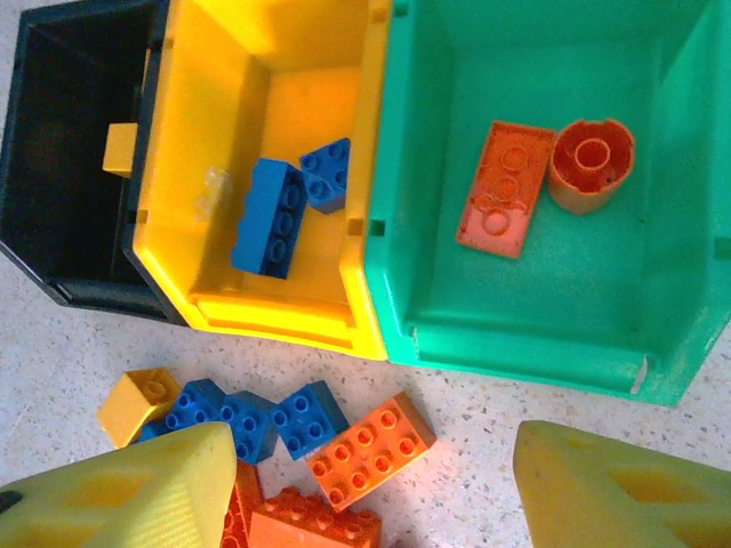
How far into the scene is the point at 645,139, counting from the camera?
The depth is 20.8cm.
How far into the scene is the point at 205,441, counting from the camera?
The depth is 7.9cm.
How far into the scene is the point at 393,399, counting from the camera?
The depth is 23.0cm.
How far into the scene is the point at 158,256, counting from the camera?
The depth is 22.1cm.
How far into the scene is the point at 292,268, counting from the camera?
The depth is 27.1cm.
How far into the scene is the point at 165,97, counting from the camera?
The depth is 21.8cm.
